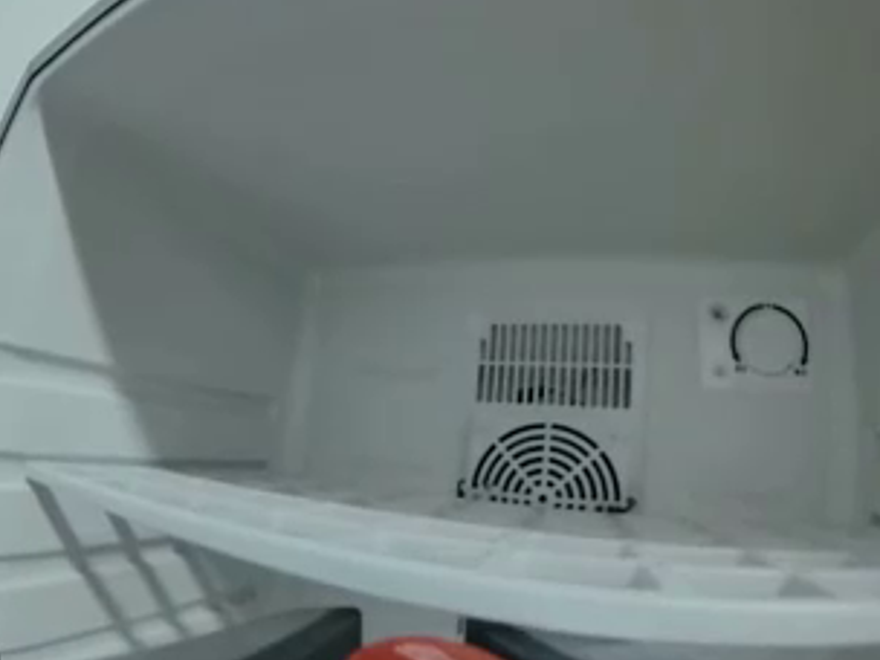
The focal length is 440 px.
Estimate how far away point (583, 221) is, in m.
0.206
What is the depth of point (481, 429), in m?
0.250
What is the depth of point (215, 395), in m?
0.235
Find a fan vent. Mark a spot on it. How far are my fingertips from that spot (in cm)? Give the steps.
Where the fingertips would meet: at (382, 597), depth ≈ 10.7 cm
Fan vent: at (548, 464), depth ≈ 22.7 cm
Forward = object depth - fingertip depth = 22.7 - 10.7 = 12.0 cm
Right of the fingertips ≈ 8.1 cm
Down from the fingertips ≈ -1.4 cm
Total distance = √(forward² + right² + down²) = √(12.0² + 8.1² + (-1.4)²) = 14.5 cm
